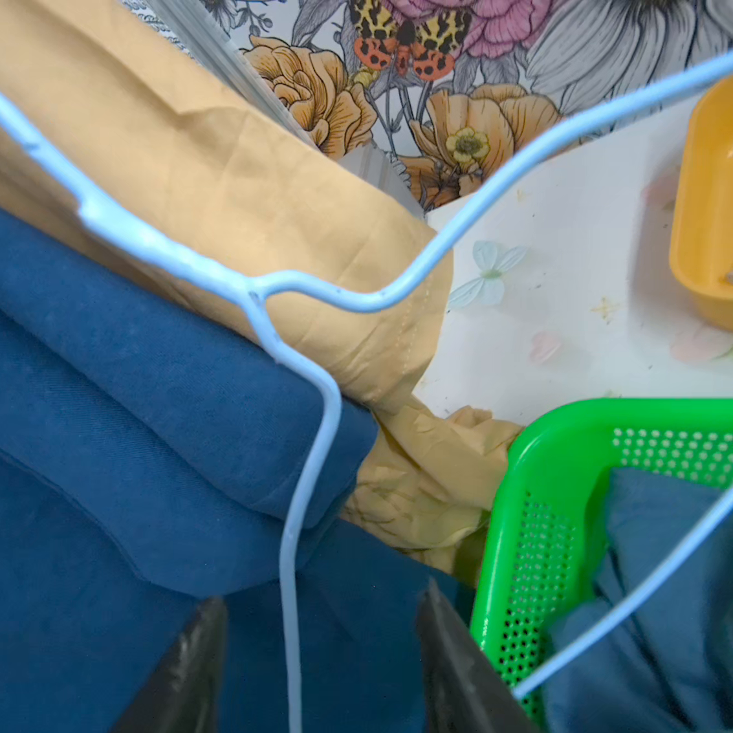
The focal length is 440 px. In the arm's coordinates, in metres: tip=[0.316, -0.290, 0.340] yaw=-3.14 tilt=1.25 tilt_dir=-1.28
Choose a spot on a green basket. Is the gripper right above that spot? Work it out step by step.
Green basket: at (587, 438)
Spot straight below the gripper: (634, 703)
Gap right in the picture: about 0.034 m, ignoring height (the point only appears left of the landing spot because of the viewpoint)
Gap up in the picture: about 0.151 m
Picture right, in the arm's axes = (cos(yaw), sin(yaw)) = (cos(-3.14), sin(-3.14)) = (-1.000, -0.002)
Picture up, in the arm's axes = (-sin(yaw), cos(yaw)) = (0.002, -1.000)
Move = gap right * picture right + gap up * picture up = 0.034 * (-1.000, -0.002) + 0.151 * (0.002, -1.000) = (-0.034, -0.151) m
Goal = tip + move = (0.316, -0.290) + (-0.034, -0.151) = (0.282, -0.441) m
Distance to move = sqrt((-0.034)^2 + (-0.151)^2) = 0.155 m
Lined up (within 0.02 m)? 0.155 >= 0.02, so no
